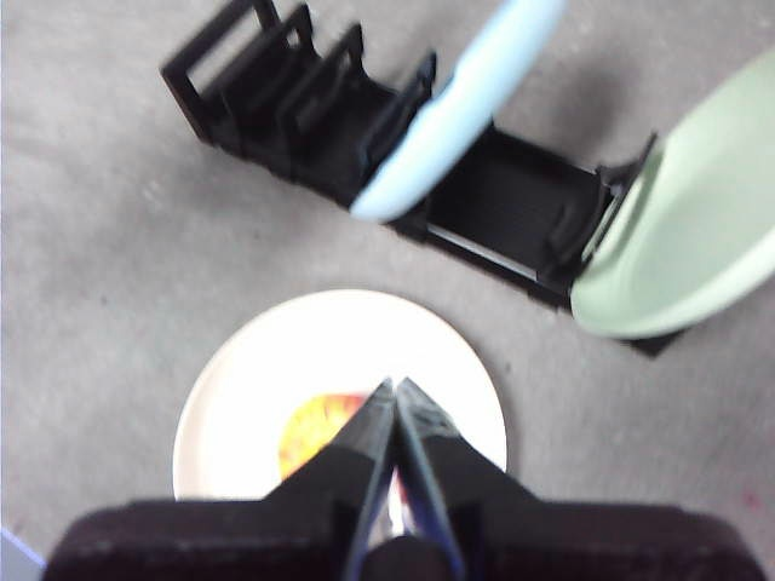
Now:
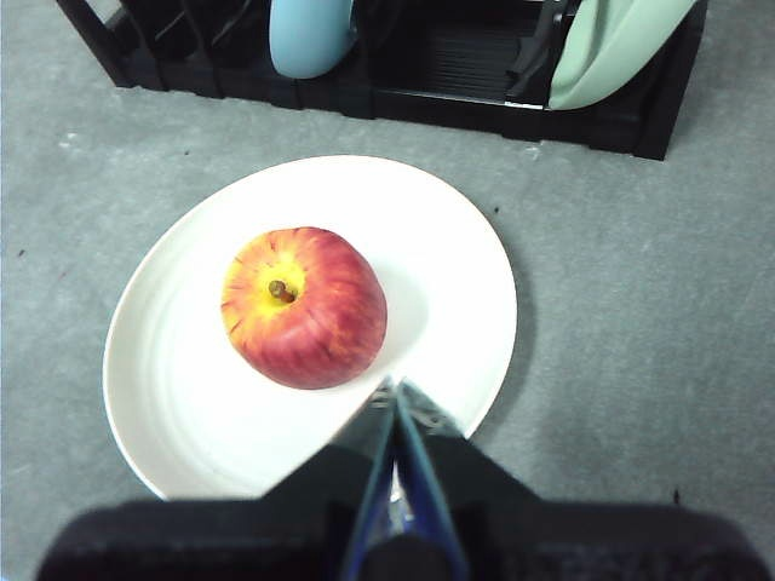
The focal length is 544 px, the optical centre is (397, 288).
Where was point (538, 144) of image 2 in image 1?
[555, 314]
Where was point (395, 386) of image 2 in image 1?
on the gripper
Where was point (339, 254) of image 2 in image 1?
hidden
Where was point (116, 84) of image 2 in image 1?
[199, 138]
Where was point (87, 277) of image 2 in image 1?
[160, 343]
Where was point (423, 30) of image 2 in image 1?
[482, 163]
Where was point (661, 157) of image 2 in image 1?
[653, 358]
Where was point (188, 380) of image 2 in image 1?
[236, 468]
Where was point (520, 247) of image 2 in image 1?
[519, 411]
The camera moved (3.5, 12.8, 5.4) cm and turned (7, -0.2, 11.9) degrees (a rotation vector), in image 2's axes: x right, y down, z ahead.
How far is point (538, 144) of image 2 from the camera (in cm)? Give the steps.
In image 1: (555, 314)
Lens distortion: small
Without the rotation = (555, 314) rotated by (-7, 0.2, -11.9) degrees = (568, 347)
Shift in y = 347 - 144 = 203 px
Pixels from centre = 347 - 288 = 59 px
Depth = (focal length · move down - pixels from centre · move ahead) / shift = (544 · 12.8 - 59 · 5.4) / 203 = (6963.2 - 318.6) / 203 = 6644.6 / 203 = 32.7 cm
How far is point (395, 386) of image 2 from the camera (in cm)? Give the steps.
In image 1: it moves with the camera, so can't triangulate
Depth ≈ 12.7 cm
